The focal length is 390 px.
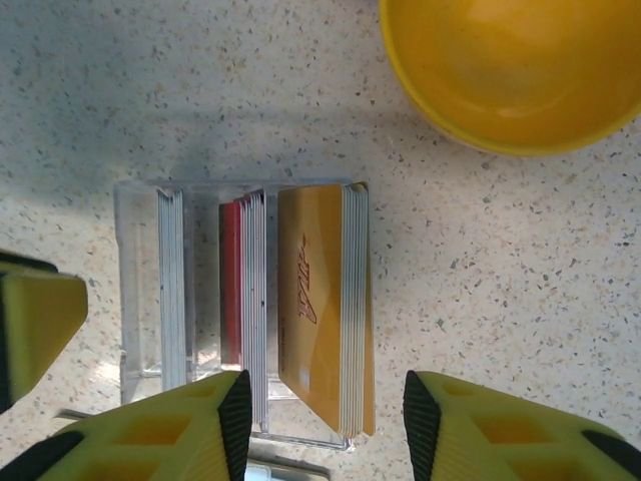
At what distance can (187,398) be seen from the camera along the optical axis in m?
0.075

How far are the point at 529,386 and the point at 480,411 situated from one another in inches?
6.55

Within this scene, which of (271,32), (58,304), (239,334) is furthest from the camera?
(271,32)

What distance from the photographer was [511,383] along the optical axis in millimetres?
208

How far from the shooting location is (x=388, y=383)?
0.211 m

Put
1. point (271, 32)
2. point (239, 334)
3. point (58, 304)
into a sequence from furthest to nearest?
point (271, 32) → point (239, 334) → point (58, 304)

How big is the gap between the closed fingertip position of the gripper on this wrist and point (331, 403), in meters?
0.049

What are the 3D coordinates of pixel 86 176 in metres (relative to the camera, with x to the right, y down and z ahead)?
(-0.126, -0.036, 0.209)

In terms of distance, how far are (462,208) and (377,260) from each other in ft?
0.167

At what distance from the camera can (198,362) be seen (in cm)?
21.4

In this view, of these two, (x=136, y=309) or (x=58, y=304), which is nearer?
(x=58, y=304)

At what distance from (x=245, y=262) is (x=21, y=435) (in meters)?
0.196

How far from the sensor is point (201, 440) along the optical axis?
62 millimetres

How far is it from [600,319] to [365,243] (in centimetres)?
15.6

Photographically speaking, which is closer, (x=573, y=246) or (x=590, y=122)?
(x=590, y=122)

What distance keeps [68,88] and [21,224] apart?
78 mm

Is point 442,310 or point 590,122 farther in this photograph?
point 442,310

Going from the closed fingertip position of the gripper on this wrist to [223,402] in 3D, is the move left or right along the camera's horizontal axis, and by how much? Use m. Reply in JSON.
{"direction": "left", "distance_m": 0.020}

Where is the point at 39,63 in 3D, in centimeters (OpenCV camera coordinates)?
(-14.9, -9.6, 20.5)

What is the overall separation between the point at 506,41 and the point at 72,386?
0.956ft

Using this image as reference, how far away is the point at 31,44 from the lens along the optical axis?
0.204m

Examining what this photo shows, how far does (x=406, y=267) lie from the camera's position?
205mm

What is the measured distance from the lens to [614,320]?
0.203 m

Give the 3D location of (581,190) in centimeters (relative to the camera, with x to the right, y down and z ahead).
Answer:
(13.2, -2.7, 19.8)

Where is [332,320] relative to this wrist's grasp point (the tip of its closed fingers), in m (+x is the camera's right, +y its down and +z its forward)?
(0.002, -0.009, 0.042)

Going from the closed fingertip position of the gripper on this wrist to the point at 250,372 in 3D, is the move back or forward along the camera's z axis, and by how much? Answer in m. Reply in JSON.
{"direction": "forward", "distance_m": 0.050}

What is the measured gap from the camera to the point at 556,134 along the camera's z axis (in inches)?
5.97
